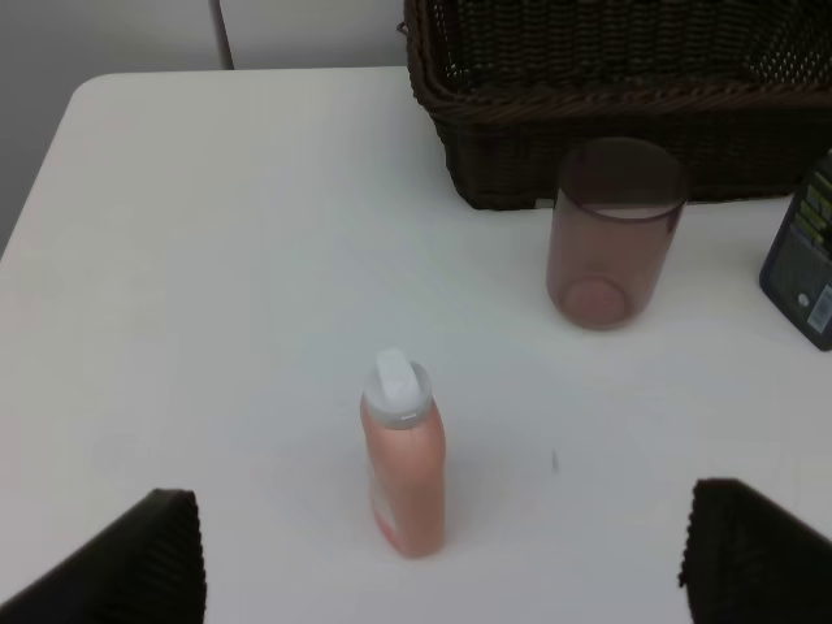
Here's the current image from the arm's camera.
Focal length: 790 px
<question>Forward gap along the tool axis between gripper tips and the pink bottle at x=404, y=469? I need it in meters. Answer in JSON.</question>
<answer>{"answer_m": 0.169}</answer>
